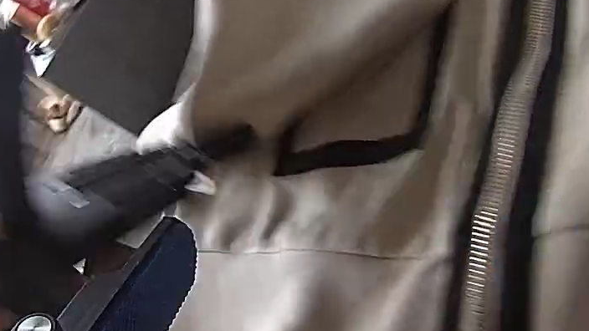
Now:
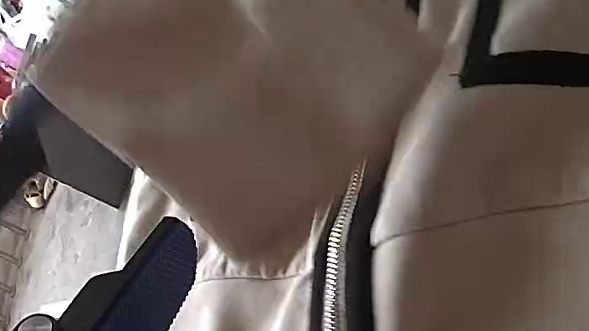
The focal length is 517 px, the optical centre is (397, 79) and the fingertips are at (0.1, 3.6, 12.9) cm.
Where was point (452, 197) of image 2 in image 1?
out of view
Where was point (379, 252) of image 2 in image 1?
[546, 245]
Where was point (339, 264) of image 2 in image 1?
[490, 252]
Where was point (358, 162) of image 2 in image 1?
[509, 138]
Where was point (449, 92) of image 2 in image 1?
out of view
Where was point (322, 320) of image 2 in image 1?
[459, 314]
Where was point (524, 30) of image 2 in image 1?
out of view
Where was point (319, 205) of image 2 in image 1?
[452, 180]
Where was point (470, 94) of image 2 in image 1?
out of view
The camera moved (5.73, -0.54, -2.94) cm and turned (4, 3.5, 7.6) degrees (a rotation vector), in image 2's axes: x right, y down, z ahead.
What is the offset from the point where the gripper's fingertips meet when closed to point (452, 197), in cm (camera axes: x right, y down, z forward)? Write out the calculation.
Same point in image 1: out of view, so can't triangulate
Depth ~ 19.7 cm
Right of the camera = (x - centre x) * depth / focal length = (452 - 397) * 19.7 / 517 = 2.1 cm
Down from the camera = (y - centre y) * depth / focal length = (197 - 79) * 19.7 / 517 = 4.5 cm
Offset = (right, down, depth) - fingertips = (2.1, 4.5, 19.7) - (0.1, 3.6, 12.9) = (2.0, 0.9, 6.8) cm
Would the fingertips close on that exact spot? no
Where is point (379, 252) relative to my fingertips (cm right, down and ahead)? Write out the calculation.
Same point in image 1: (546, 245)
Lens distortion: noticeable, but triangulation still works here
With the camera's turn undone = (546, 245) rotated by (-4, -3.5, -7.6) degrees = (539, 263)
Disparity in x = 539 - 379 = 160 px
Pixels from centre = 539 - 397 = 142 px
Depth = (focal length * move right - pixels from centre * move ahead) / disparity = (517 * 5.73 - 142 * (-2.94)) / 160 = (2962.41 - (-417.48)) / 160 = 3379.89 / 160 = 21.1 cm
Right of the camera ~ -0.8 cm
Down from the camera ~ 7.4 cm
Offset = (right, down, depth) - fingertips = (-0.8, 7.4, 21.1) - (0.1, 3.6, 12.9) = (-0.9, 3.8, 8.2) cm
Would the fingertips close on that exact spot? no
